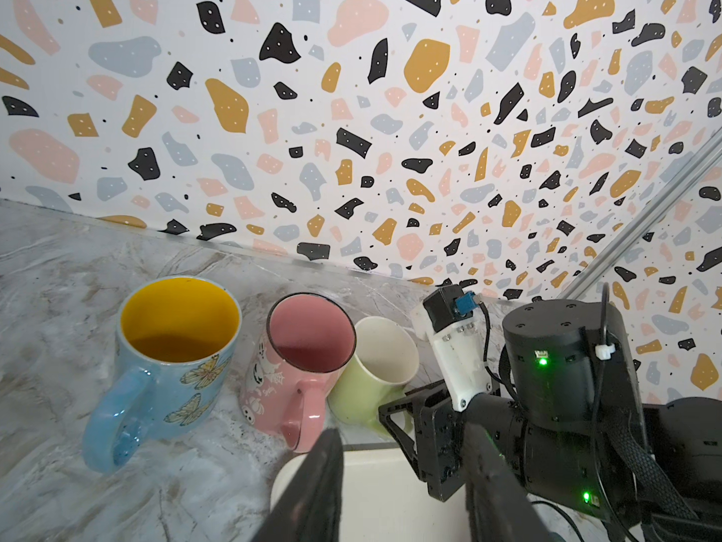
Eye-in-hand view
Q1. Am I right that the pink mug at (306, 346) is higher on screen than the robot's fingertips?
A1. Yes.

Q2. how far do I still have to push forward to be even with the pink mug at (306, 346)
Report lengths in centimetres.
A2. The pink mug at (306, 346): 23.2cm.

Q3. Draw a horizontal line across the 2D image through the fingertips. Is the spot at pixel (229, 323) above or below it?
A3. In the 2D image, the spot at pixel (229, 323) is above the fingertips.

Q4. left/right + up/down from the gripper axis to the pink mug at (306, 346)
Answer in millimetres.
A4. Go 106mm left and 163mm down.

